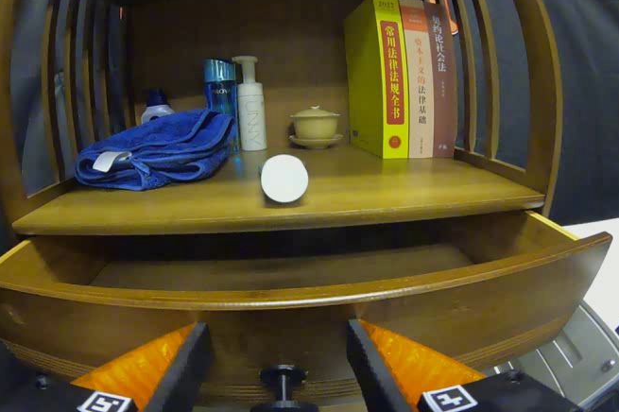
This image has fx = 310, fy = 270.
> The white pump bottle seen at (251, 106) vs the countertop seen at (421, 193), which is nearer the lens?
The countertop is closer.
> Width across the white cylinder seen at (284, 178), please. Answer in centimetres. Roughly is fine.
roughly 4 centimetres
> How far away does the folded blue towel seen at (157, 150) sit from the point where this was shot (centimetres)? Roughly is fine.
Approximately 33 centimetres.
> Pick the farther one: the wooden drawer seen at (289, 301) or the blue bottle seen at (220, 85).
The blue bottle is deeper.
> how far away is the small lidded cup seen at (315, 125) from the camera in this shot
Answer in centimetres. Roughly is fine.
Estimated at 48 centimetres.
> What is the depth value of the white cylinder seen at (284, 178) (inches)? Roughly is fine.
That's 10 inches.
